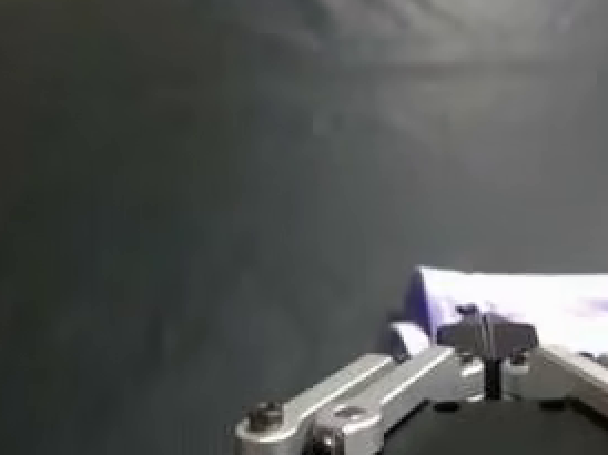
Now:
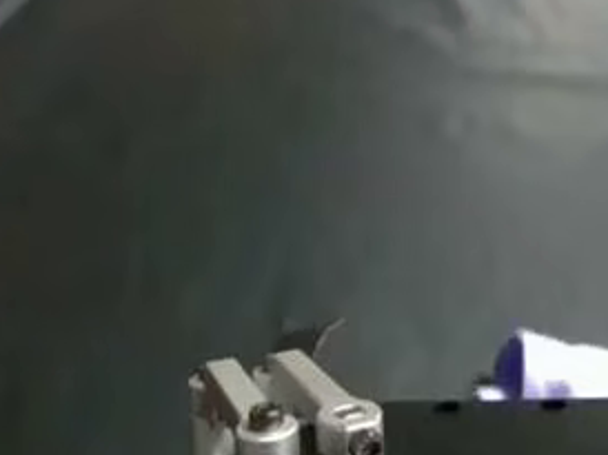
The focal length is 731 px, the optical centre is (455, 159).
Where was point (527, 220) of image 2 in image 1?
[406, 209]
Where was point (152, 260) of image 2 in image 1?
[31, 299]
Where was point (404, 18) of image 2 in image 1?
[273, 25]
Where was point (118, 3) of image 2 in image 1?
out of view
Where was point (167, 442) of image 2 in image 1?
out of view
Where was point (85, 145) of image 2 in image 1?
out of view
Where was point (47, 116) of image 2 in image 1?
out of view
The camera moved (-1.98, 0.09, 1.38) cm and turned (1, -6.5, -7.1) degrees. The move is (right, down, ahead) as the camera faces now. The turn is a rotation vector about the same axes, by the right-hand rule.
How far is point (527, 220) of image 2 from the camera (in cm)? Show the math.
In image 1: (406, 209)
Lens distortion: small
Without the rotation = (406, 209) rotated by (-1, 6.5, 7.1) degrees = (482, 220)
Parallax in x = 482 - 527 = -45 px
Pixels from centre = 482 - 455 = 27 px
Depth = (focal length * move right - pixels from centre * move ahead) / parallax = (731 * (-1.98) - 27 * 1.38) / (-45) = (-1447.38 - 37.26) / (-45) = -1484.64 / (-45) = 33.0 cm
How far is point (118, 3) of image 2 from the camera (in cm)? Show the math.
In image 1: out of view, so can't triangulate
Estimated depth ~ 44.4 cm
